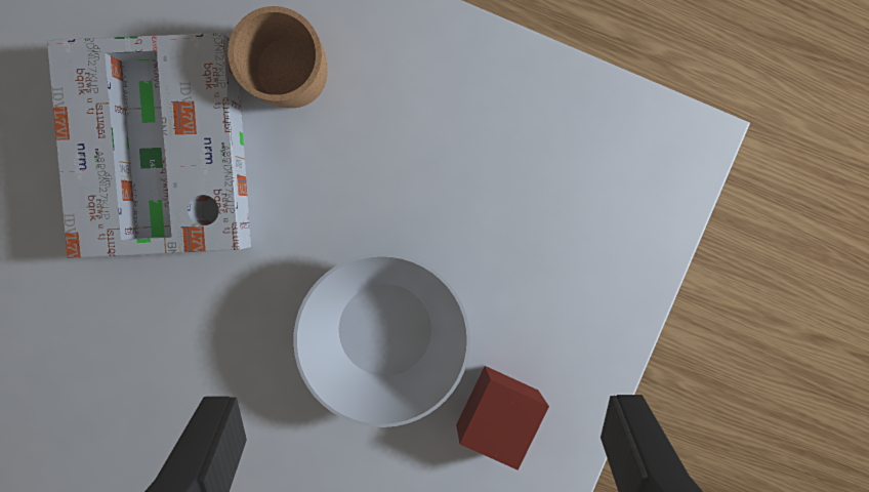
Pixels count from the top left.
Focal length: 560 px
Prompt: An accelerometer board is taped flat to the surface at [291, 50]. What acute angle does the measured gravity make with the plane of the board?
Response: Roughly 90 deg

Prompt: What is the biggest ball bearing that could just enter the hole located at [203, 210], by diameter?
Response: Roughly 17 mm

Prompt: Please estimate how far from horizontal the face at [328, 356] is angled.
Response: Roughly 55 deg

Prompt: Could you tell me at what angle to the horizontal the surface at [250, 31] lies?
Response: Roughly 88 deg

